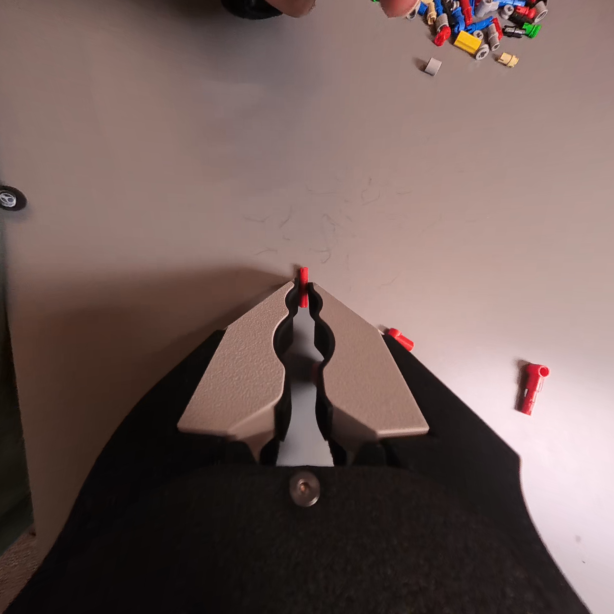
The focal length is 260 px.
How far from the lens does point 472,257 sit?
0.555 ft

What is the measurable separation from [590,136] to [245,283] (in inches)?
10.50

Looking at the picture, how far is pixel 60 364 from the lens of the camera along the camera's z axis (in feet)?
0.46

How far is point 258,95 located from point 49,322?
0.18m

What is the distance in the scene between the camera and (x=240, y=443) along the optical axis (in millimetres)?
60

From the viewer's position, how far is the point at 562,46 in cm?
19.4

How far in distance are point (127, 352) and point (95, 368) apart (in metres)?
0.02

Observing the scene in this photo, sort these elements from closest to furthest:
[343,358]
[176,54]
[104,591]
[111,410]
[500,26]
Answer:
[104,591], [343,358], [111,410], [176,54], [500,26]

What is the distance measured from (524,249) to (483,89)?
11.8 cm

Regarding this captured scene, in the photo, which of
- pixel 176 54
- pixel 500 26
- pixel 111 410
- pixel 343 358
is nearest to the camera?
pixel 343 358

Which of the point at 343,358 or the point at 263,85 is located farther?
the point at 263,85

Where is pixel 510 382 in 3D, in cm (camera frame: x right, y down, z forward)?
(12.7, 4.7, 16.2)

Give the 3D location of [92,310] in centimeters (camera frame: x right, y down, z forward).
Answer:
(-12.0, 0.2, 14.4)

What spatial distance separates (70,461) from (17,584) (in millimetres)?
931

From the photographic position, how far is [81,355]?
0.14 metres

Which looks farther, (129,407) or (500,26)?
(500,26)

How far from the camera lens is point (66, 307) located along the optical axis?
142 mm

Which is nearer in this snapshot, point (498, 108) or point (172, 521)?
point (172, 521)

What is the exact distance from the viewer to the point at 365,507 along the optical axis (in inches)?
1.85

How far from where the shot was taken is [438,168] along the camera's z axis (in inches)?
6.84

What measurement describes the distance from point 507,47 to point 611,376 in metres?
0.24

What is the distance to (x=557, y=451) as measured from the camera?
0.16m

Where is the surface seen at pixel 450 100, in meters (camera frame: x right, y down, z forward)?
(0.099, -0.143, 0.180)
